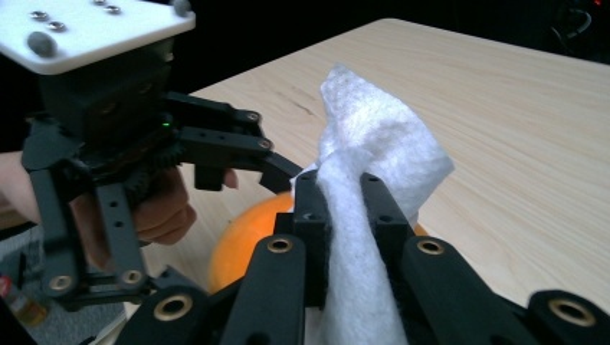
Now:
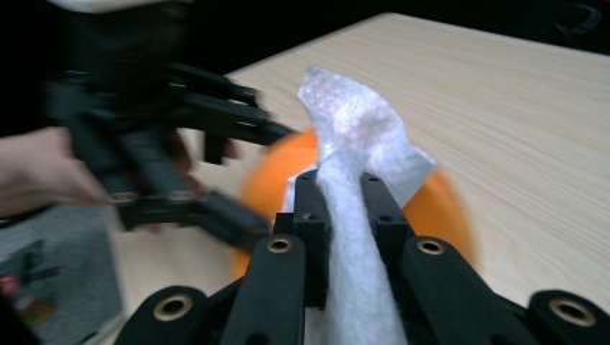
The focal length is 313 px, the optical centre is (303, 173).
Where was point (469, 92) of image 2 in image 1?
[465, 98]
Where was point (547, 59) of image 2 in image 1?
[541, 66]
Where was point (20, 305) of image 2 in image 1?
[17, 306]
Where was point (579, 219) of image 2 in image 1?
[570, 225]
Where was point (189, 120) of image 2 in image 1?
moved
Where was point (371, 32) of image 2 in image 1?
[369, 37]
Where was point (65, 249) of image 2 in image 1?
hidden
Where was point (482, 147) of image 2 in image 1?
[477, 153]
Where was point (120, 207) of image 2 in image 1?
moved
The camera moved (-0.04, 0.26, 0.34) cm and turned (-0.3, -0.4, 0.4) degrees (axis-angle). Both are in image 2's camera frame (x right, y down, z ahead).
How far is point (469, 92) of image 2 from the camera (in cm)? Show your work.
Same point in image 1: (465, 98)
Lens distortion: small
Without the rotation = (465, 98) rotated by (0.3, 0.4, -0.4) degrees = (467, 95)
Disparity in y = 95 - 92 = 3 px, too small to triangulate
Depth ≈ 37.8 cm
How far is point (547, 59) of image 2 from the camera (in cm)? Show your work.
Same point in image 1: (541, 66)
Lens distortion: small
Without the rotation = (541, 66) rotated by (0.3, 0.4, -0.4) degrees = (544, 62)
Disparity in x = 544 - 547 = -3 px, too small to triangulate
Depth ≈ 40.8 cm
